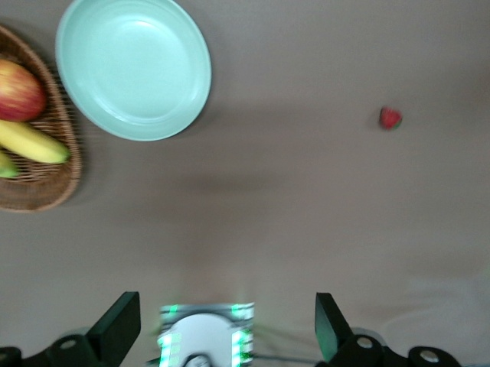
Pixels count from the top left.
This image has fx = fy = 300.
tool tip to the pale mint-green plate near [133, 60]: 37 centimeters
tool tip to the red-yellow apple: 38 centimeters
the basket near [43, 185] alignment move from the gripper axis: left by 32 centimeters and up by 4 centimeters
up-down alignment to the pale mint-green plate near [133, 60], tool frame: up by 21 centimeters
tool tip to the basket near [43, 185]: 45 centimeters
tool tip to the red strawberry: 41 centimeters
